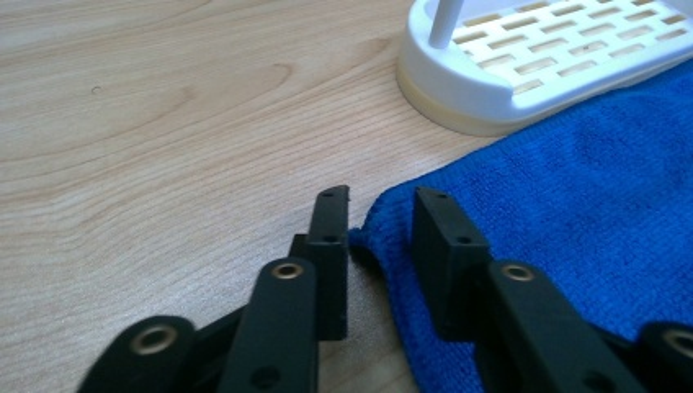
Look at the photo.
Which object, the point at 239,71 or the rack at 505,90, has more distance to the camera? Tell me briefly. Looks like the point at 239,71.
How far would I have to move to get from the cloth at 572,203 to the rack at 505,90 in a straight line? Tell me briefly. Just about 46 millimeters.
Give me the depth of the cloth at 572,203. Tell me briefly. Roughly 123 millimeters.
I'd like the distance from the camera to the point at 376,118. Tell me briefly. That's 143 millimeters.
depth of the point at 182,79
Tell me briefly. That's 146 millimeters.
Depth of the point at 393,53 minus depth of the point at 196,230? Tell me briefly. Looks like 54 millimeters.
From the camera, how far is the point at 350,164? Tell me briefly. The point at 350,164 sits about 130 millimeters away.
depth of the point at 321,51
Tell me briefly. That's 162 millimeters.
